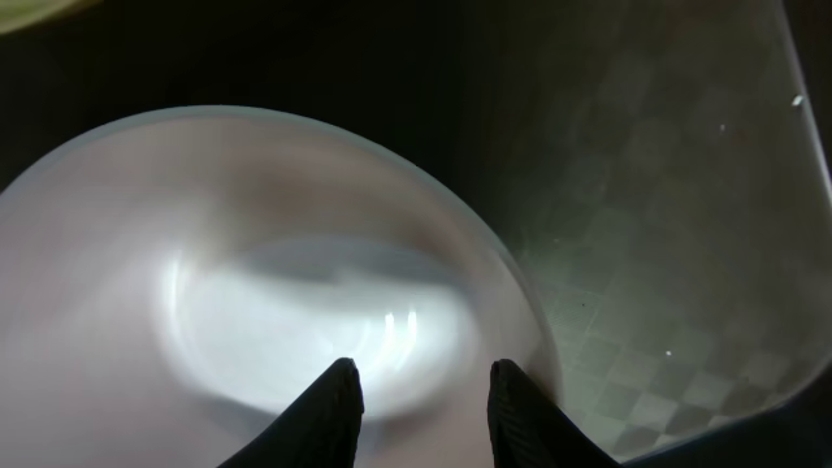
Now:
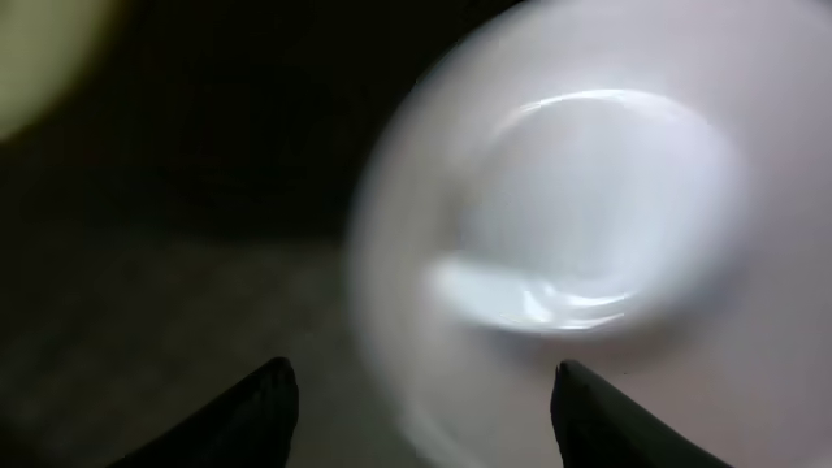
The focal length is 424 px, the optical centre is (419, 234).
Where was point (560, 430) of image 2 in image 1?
on the gripper
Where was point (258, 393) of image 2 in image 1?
on the gripper
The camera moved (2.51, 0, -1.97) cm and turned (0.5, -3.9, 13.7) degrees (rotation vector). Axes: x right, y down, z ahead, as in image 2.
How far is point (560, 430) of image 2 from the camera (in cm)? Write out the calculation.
In image 1: it moves with the camera, so can't triangulate
Estimated depth: about 8.9 cm
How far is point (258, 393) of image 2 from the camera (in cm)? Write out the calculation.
In image 1: it moves with the camera, so can't triangulate
Estimated depth: about 8.2 cm
